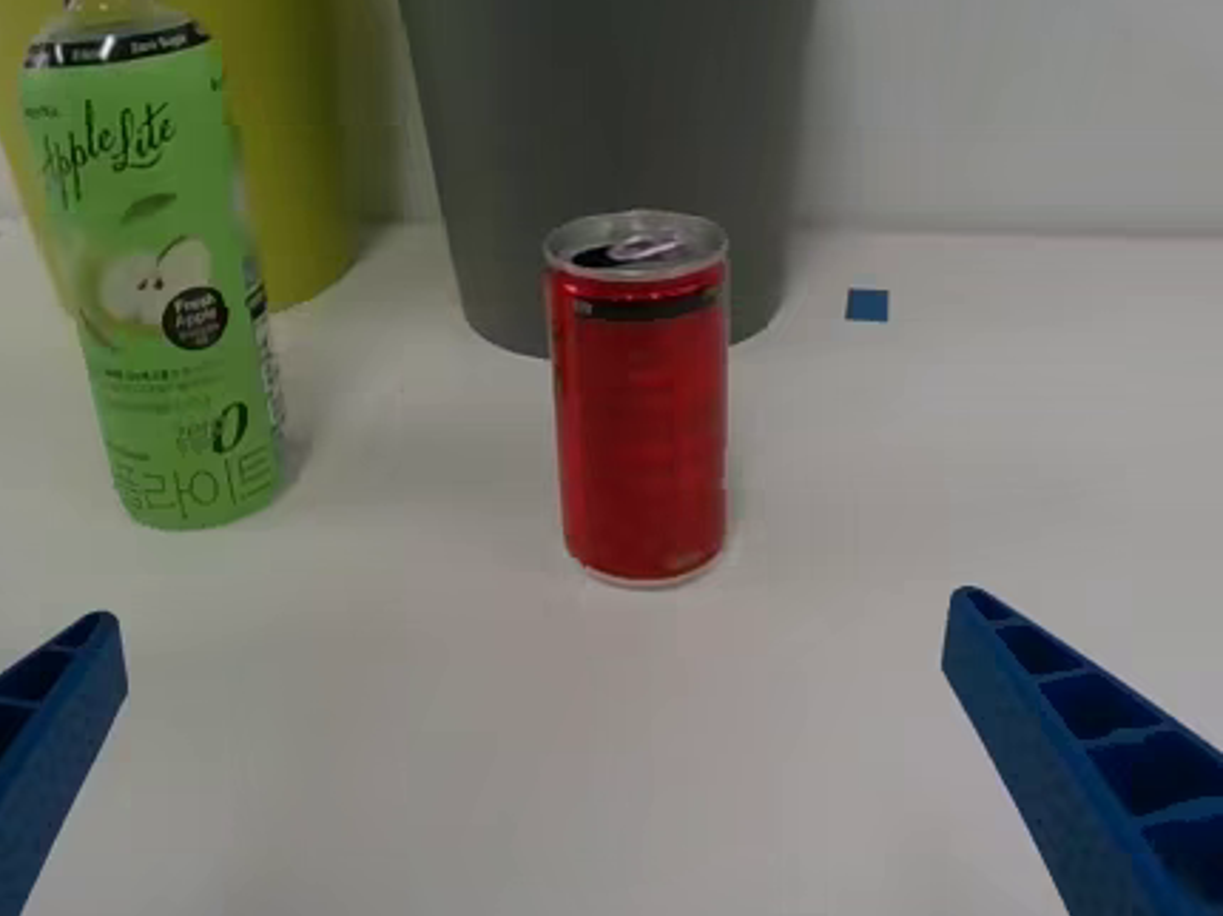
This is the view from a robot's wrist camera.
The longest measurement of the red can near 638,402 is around 4 in.
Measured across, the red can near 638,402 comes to 2 in.
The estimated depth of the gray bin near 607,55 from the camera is 17 in.
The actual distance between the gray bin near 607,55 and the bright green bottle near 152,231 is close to 7 in.
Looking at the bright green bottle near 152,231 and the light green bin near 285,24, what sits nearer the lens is the bright green bottle.
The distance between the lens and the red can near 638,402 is 12 in.
